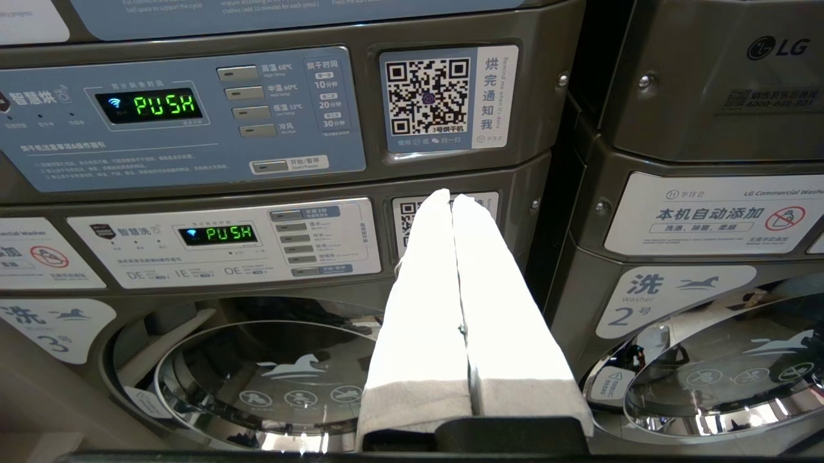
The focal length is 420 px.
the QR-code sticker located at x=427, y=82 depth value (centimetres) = 31
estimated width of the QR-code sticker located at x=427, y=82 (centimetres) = 6
